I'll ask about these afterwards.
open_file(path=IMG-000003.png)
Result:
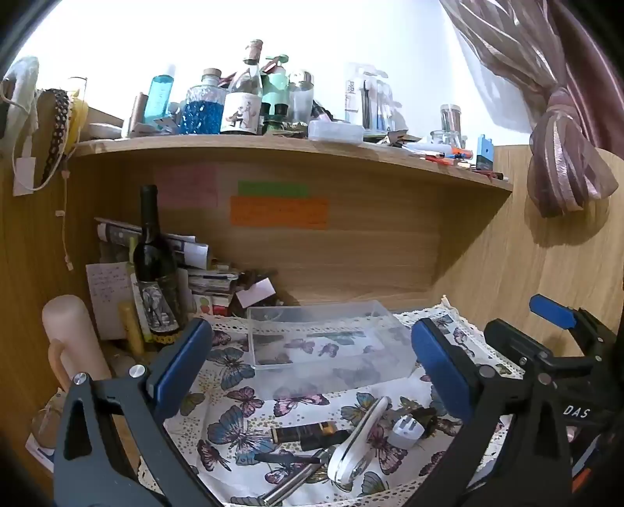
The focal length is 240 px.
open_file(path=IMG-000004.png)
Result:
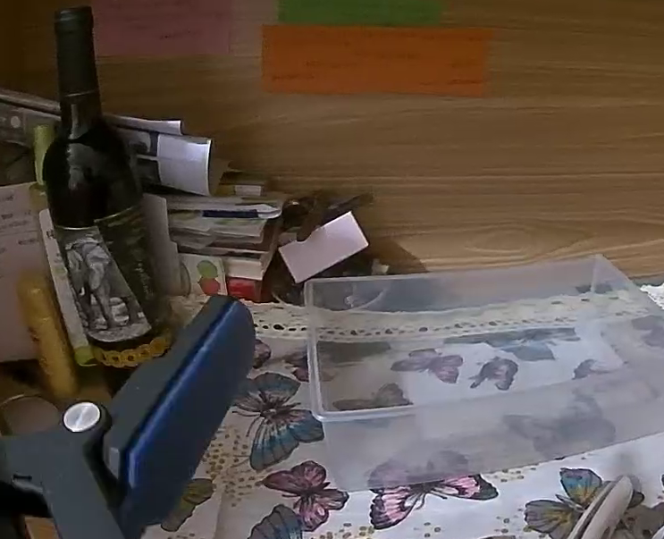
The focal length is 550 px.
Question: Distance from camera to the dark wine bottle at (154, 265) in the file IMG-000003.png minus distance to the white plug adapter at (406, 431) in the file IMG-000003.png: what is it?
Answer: Taking the white plug adapter at (406, 431) in the file IMG-000003.png as the reference, the dark wine bottle at (154, 265) in the file IMG-000003.png is farther away by 72 mm.

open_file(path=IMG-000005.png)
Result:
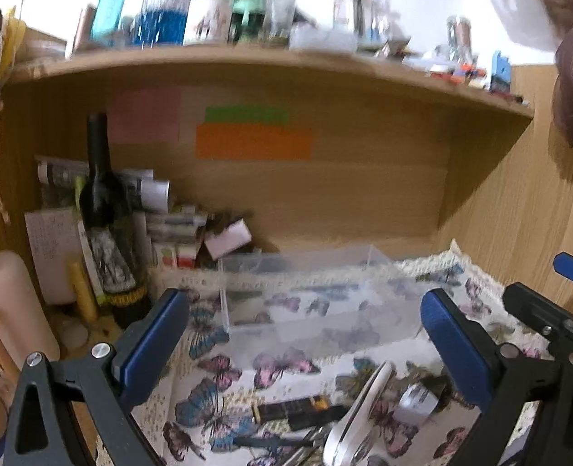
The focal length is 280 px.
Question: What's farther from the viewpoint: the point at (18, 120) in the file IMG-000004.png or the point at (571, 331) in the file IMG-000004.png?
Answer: From the camera's viewpoint, the farther of the point at (18, 120) in the file IMG-000004.png and the point at (571, 331) in the file IMG-000004.png is the point at (571, 331) in the file IMG-000004.png.

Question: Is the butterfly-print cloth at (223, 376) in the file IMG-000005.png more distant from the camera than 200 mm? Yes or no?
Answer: Yes.

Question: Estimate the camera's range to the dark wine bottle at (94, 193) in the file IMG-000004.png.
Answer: As far as I can tell, the dark wine bottle at (94, 193) in the file IMG-000004.png is 334 mm from the camera.

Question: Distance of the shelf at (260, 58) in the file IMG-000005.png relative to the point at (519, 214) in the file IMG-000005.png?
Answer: Measured in 3D, the distance from the point at (519, 214) in the file IMG-000005.png to the shelf at (260, 58) in the file IMG-000005.png is 460 mm.

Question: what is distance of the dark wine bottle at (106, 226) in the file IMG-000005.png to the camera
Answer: The dark wine bottle at (106, 226) in the file IMG-000005.png is at a depth of 280 mm.

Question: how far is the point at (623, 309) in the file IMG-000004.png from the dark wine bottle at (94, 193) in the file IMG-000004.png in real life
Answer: The Euclidean distance from the dark wine bottle at (94, 193) in the file IMG-000004.png to the point at (623, 309) in the file IMG-000004.png measures 405 mm.

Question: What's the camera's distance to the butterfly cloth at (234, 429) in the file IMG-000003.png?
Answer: Measured from the camera, the butterfly cloth at (234, 429) in the file IMG-000003.png is 229 mm away.

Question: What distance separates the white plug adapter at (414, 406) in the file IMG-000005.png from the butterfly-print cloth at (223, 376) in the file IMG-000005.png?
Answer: In the real scene, the white plug adapter at (414, 406) in the file IMG-000005.png and the butterfly-print cloth at (223, 376) in the file IMG-000005.png are separated by 209 mm, point to point.

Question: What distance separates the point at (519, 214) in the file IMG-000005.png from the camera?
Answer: Looking through the camera, the point at (519, 214) in the file IMG-000005.png is about 353 mm away.

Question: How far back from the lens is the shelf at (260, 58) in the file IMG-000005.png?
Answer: Looking through the camera, the shelf at (260, 58) in the file IMG-000005.png is about 223 mm away.

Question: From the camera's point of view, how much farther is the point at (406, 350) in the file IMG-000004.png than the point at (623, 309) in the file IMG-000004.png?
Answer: The depth gap between the point at (623, 309) in the file IMG-000004.png and the farther point at (406, 350) in the file IMG-000004.png is 61 mm.

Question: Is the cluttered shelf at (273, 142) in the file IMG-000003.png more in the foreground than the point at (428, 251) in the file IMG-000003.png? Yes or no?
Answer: Yes.

